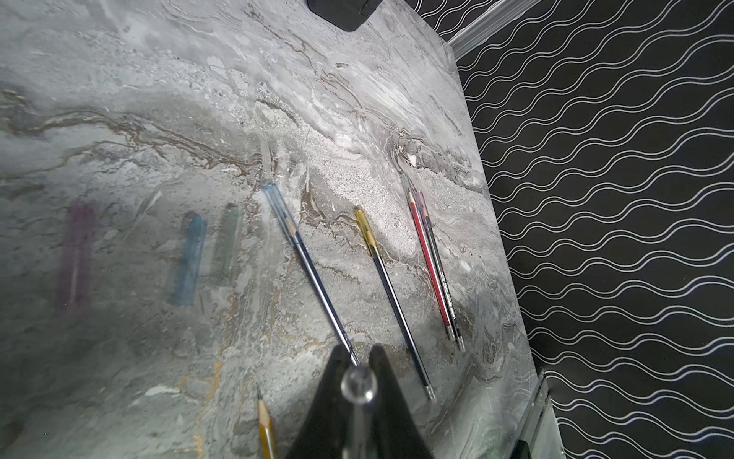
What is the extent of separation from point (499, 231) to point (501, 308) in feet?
0.513

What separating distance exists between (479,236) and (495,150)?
25.1 centimetres

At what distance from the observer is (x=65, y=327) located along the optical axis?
0.364 ft

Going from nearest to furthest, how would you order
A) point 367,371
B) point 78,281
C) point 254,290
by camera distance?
point 367,371 < point 78,281 < point 254,290

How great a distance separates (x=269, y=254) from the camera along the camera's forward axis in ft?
0.601

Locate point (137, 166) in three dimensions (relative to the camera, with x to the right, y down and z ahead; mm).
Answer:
(-124, -26, 142)

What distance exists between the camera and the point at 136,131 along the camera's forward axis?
145mm

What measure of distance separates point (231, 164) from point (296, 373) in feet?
0.467

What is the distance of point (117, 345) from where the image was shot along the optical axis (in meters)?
0.121

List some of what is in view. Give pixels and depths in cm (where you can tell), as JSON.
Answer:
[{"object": "loose purple cover", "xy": [75, 255], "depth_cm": 11.8}, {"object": "loose blue cover", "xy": [190, 262], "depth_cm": 14.8}, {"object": "pale blue cover", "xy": [278, 207], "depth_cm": 18.9}, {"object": "yellow cover", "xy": [366, 232], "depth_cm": 25.2}, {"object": "clear protective cover", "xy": [358, 385]}, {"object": "loose greenish cover", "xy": [228, 238], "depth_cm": 16.6}]

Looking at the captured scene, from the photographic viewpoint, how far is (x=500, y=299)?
464mm

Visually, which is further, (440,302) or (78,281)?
(440,302)

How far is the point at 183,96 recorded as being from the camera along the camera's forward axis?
6.57 inches

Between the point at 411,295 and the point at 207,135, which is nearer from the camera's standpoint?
the point at 207,135

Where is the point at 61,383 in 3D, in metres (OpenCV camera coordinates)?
(-0.125, 0.065, 0.107)

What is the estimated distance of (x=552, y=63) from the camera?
1.724ft

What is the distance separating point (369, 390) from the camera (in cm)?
7.3

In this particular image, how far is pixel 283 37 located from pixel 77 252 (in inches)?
8.66
